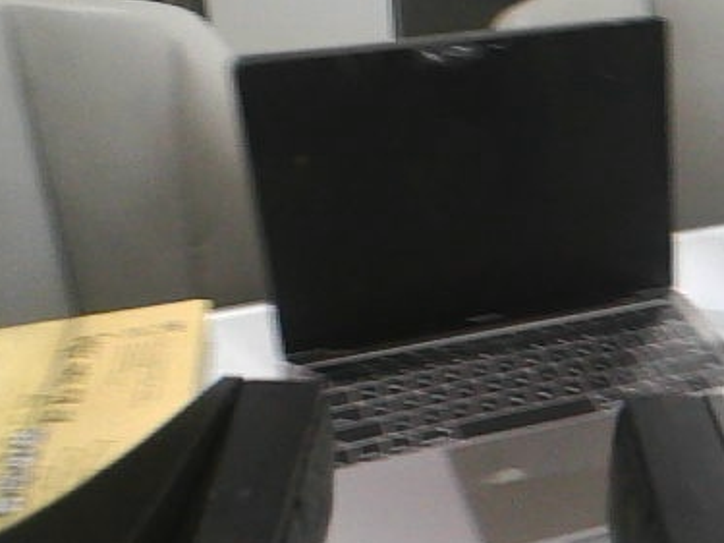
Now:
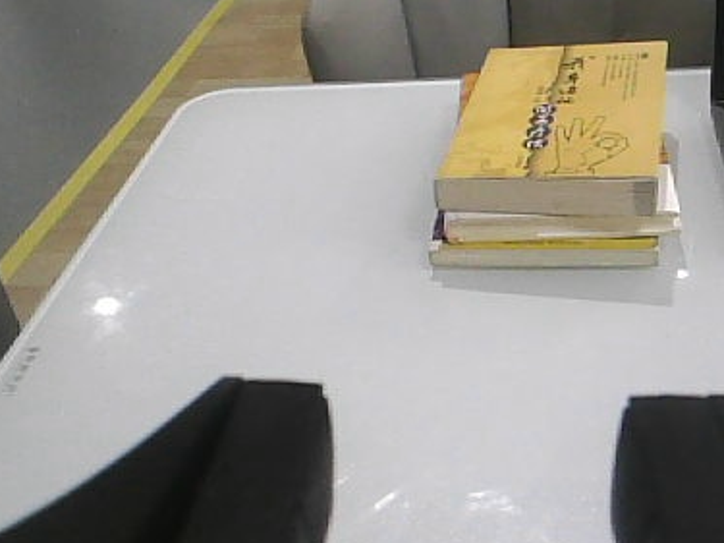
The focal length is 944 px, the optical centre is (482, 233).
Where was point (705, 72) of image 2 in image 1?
[276, 308]
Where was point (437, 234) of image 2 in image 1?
out of view
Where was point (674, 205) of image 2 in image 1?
out of view
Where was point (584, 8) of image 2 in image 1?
[148, 218]
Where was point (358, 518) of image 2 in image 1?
out of view
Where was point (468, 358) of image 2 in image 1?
out of view
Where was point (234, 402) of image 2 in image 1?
on the gripper
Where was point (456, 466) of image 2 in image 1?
out of view
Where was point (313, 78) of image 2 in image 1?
out of view
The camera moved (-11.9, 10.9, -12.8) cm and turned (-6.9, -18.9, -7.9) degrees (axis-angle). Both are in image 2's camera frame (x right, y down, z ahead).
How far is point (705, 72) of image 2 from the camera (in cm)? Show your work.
Same point in image 1: (276, 308)
Lens distortion: small
Without the rotation = (276, 308) rotated by (6.9, 18.9, 7.9) degrees = (590, 186)
Shift in x = 590 - 705 = -115 px
Pixels from centre = 590 - 482 = 108 px
Depth = (focal length * move right - pixels from centre * move ahead) / shift = (944 * (-11.9) - 108 * (-12.8)) / (-115) = (-11233.6 - (-1382.4)) / (-115) = -9851.2 / (-115) = 85.7 cm
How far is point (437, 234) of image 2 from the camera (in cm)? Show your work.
Same point in image 1: out of view, so can't triangulate
Estimated depth ≈ 64.5 cm
